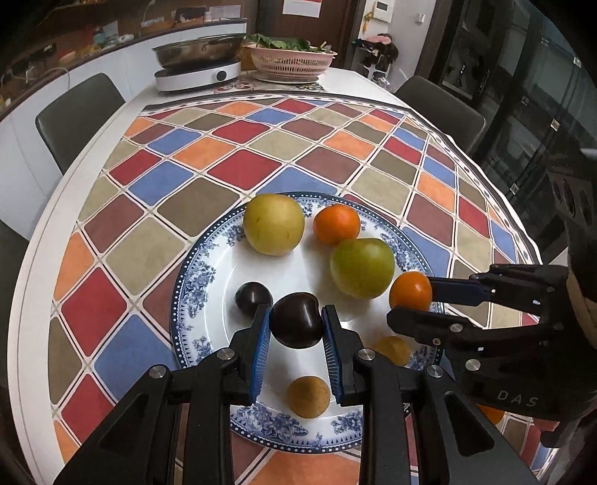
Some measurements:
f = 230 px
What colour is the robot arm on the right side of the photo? Black
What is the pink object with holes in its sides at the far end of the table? It is a basket holding leafy greens.
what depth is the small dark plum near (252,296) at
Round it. 15 cm
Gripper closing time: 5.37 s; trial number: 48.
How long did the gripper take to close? The gripper took 5.37 s to close.
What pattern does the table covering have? It has a pattern of multicoloured diamond-shaped tiles with pale lines between them.
